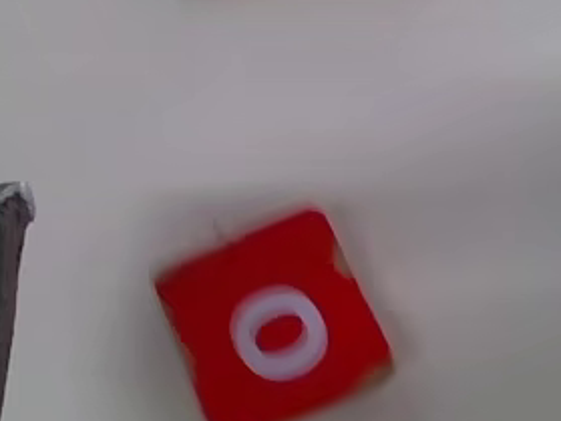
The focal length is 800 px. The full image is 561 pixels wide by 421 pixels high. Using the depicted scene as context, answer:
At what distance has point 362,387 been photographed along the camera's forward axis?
4.92 inches

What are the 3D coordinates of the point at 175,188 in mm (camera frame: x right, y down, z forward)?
(-18, -4, 139)

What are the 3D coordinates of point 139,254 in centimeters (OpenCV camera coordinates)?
(-2.4, 0.7, 13.4)

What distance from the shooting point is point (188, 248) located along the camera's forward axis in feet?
0.441

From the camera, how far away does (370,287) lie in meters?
0.130

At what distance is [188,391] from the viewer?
12.6 cm

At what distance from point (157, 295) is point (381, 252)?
0.122 feet

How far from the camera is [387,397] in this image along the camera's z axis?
124 millimetres

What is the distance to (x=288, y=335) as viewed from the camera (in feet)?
0.419

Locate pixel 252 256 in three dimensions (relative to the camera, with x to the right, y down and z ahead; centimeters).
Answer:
(-0.5, 0.7, 13.2)

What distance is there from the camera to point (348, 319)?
128mm

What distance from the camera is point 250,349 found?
0.416 ft

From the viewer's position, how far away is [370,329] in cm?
12.8
